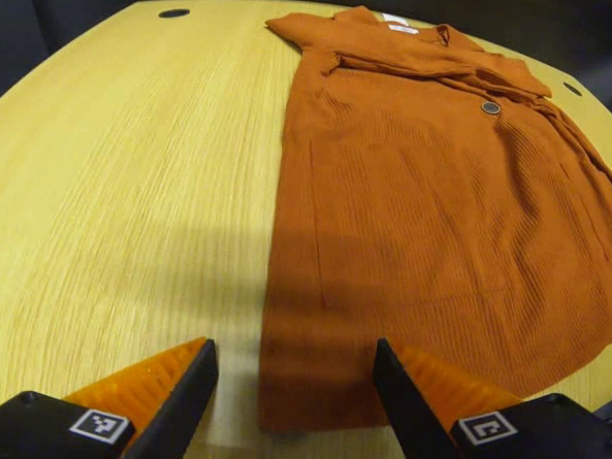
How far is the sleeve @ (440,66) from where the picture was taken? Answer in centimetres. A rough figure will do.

31 cm.

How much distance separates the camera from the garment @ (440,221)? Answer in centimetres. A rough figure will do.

19 cm.

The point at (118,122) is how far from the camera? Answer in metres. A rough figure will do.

0.22 m.

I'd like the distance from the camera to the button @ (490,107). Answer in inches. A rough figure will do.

11 in.

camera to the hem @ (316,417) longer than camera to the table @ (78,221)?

Nope.

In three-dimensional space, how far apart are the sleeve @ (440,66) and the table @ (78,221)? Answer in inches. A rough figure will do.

15 in.

